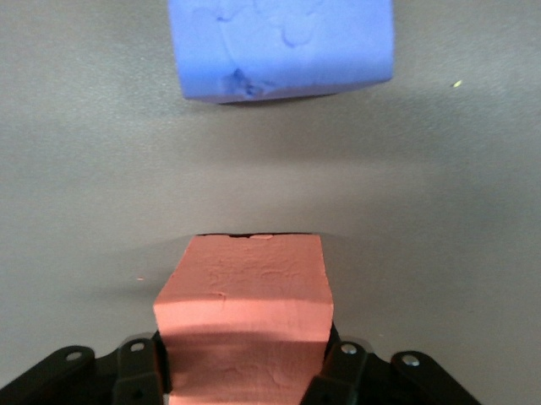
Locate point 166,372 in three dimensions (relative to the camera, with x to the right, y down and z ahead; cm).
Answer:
(-4.0, 6.2, 12.1)

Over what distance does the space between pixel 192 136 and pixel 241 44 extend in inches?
2.81

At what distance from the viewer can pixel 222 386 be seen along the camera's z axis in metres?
0.123

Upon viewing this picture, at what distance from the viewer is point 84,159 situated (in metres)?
0.156

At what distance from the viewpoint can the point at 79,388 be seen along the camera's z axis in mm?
100

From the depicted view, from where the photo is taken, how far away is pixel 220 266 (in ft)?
0.445

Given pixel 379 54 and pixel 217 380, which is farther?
pixel 217 380

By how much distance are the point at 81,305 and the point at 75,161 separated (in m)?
0.080

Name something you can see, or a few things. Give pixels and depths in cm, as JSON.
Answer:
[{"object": "purple-blue cube", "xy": [280, 47], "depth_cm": 9.1}]

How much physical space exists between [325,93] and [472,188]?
0.099 metres

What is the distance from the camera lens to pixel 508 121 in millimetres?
154

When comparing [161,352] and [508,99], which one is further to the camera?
[508,99]

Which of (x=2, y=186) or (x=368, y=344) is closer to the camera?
(x=2, y=186)

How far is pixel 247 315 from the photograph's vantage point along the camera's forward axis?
0.113 metres

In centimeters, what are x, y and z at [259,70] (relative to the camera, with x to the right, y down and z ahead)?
(-0.4, -3.8, 9.2)

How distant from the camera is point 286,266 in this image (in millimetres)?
134

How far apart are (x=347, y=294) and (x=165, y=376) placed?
0.329 feet

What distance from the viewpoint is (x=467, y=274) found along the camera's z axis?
0.578 feet
